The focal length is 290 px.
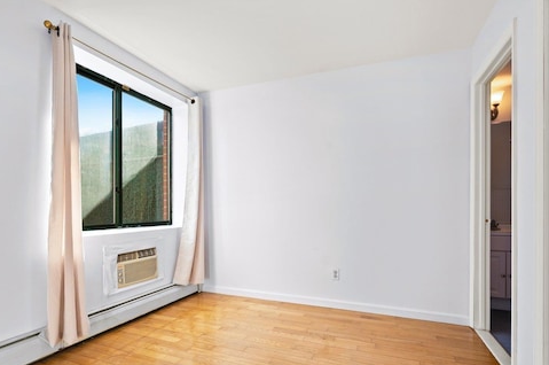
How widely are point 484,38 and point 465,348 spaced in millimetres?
2393

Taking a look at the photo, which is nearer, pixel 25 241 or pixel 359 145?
pixel 25 241

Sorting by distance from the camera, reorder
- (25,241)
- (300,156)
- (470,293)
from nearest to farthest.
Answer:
(25,241) < (470,293) < (300,156)

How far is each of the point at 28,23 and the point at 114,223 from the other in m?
1.71

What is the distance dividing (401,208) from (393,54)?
146 centimetres

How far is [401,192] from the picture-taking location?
113 inches

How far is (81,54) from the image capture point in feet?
8.16

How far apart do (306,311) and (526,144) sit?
2.24 meters

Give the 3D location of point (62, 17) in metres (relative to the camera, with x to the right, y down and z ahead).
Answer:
(-1.59, -1.22, 2.24)

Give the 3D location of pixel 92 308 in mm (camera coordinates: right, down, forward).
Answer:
(-1522, 1054, 2297)

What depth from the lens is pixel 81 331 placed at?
6.64ft

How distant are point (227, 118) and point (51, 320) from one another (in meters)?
2.64

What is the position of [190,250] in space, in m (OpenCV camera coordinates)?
(-0.98, 0.81, 3.31)

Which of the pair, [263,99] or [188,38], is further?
[263,99]

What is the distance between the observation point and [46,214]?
2.01 m

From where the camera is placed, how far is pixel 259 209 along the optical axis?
3415 millimetres

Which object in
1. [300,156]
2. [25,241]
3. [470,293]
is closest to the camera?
[25,241]

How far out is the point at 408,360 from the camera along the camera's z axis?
1.96 meters

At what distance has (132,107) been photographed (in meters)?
3.20

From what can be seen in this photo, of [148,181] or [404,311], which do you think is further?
[148,181]

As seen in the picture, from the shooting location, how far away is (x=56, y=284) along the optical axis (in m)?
1.92

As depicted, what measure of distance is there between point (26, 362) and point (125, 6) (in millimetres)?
2545

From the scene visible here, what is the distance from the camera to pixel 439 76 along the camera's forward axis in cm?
285
